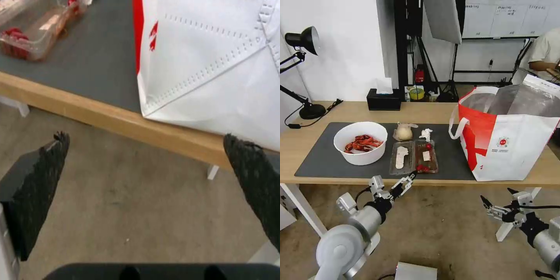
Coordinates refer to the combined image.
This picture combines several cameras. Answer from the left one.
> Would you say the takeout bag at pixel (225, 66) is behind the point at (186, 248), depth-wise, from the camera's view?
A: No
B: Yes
A
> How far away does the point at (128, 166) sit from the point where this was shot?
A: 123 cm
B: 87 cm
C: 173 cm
A
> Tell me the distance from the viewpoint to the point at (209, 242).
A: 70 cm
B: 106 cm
B
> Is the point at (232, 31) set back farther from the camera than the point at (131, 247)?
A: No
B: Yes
A
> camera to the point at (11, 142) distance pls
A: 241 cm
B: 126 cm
B
